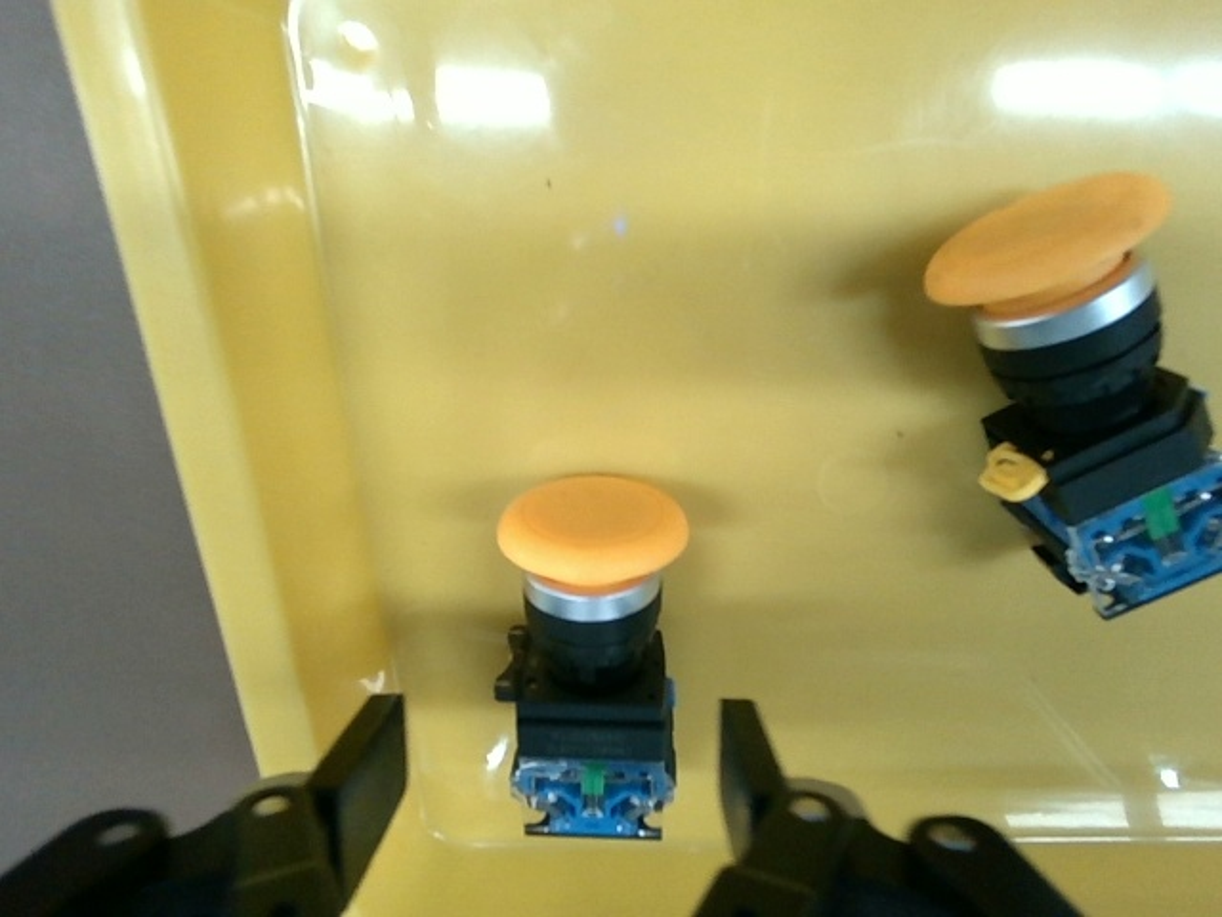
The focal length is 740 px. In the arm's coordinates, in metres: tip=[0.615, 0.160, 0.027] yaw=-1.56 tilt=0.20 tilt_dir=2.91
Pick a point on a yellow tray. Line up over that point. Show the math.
Yellow tray: at (461, 253)
Where the gripper would land: (567, 729)
Offset right in the picture ≈ -0.023 m
Offset up in the picture ≈ 0.101 m
Picture right, in the arm's axes = (cos(yaw), sin(yaw)) = (cos(-1.56), sin(-1.56)) = (0.011, -1.000)
Picture up, in the arm's axes = (-sin(yaw), cos(yaw)) = (1.000, 0.011)
Move = offset right × picture right + offset up × picture up = -0.023 × (0.011, -1.000) + 0.101 × (1.000, 0.011) = (0.101, 0.024) m
Goal = tip + move = (0.615, 0.160) + (0.101, 0.024) = (0.716, 0.184) m
Distance to move = √(0.101² + 0.024²) = 0.104 m
Already lined up (within 0.02 m)? 0.104 ≥ 0.02, so no
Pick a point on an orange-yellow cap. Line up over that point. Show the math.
Orange-yellow cap: at (587, 533)
Where the gripper would land: (567, 729)
Offset right in the picture ≈ 0.004 m
Offset up in the picture ≈ 0.044 m
Picture right, in the arm's axes = (cos(yaw), sin(yaw)) = (cos(-1.56), sin(-1.56)) = (0.011, -1.000)
Picture up, in the arm's axes = (-sin(yaw), cos(yaw)) = (1.000, 0.011)
Move = offset right × picture right + offset up × picture up = 0.004 × (0.011, -1.000) + 0.044 × (1.000, 0.011) = (0.044, -0.004) m
Goal = tip + move = (0.615, 0.160) + (0.044, -0.004) = (0.659, 0.156) m
Distance to move = √(0.044² + (-0.004)²) = 0.044 m
Already lined up (within 0.02 m)? 0.044 ≥ 0.02, so no
